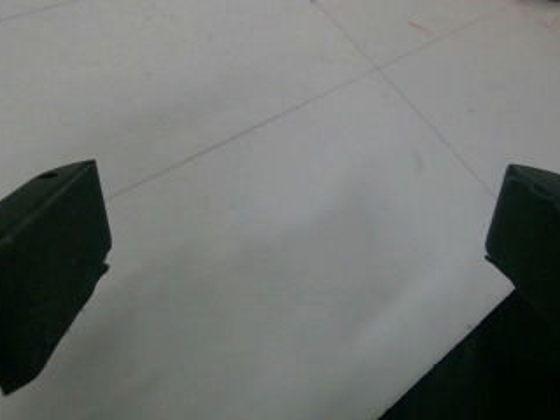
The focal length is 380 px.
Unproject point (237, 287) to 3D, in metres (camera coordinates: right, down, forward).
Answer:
(-0.014, 0.025, 0.123)

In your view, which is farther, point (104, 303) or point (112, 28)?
point (112, 28)

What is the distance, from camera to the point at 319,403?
0.372ft

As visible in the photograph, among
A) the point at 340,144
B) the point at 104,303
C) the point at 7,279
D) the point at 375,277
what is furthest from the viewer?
the point at 340,144

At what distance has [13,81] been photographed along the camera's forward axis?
138 mm

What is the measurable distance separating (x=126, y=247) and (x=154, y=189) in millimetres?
22

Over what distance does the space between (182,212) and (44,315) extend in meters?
0.071

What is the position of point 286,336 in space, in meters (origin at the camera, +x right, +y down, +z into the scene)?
(0.002, 0.040, 0.120)

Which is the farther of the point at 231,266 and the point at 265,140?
the point at 265,140

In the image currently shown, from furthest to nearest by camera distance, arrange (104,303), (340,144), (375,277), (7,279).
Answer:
(340,144) > (375,277) > (104,303) > (7,279)

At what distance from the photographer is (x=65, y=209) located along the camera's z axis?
69 mm

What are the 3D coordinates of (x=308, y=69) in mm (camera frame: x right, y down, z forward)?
(13, -63, 170)

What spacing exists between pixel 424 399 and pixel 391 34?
0.164 meters

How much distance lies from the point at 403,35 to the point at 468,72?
0.122 ft

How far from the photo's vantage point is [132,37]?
0.158 m

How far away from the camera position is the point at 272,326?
0.120 meters

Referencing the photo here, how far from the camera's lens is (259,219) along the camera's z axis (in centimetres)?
13.5

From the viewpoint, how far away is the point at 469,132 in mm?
173

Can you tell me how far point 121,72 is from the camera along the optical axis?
0.150 metres

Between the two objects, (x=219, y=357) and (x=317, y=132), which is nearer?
(x=219, y=357)

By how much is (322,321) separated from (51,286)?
0.274 feet

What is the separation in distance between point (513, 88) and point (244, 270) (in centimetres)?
16.7

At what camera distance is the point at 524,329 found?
137mm
